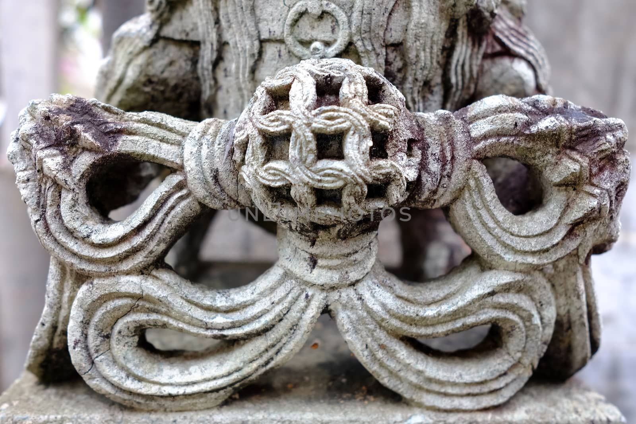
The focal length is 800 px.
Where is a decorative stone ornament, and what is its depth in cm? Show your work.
Location: (320, 237)
Opposite edges: (40, 237), (614, 233)
Size in pixels = sqrt((614 - 40)**2 + (237 - 233)**2) = 574 px
Actual size ~ 31.0 cm
Depth = focal length * actual size / size in pixels = 800 * 31.0 / 574 = 43.2 cm
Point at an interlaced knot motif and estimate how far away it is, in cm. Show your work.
Location: (324, 142)
Opposite edges: (235, 142), (404, 141)
Size in pixels = sqrt((404 - 235)**2 + (142 - 141)**2) = 169 px
Actual size ~ 8.2 cm
Depth = focal length * actual size / size in pixels = 800 * 8.2 / 169 = 38.8 cm
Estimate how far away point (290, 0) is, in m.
0.446
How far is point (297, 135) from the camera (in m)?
0.376
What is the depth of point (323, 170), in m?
0.375
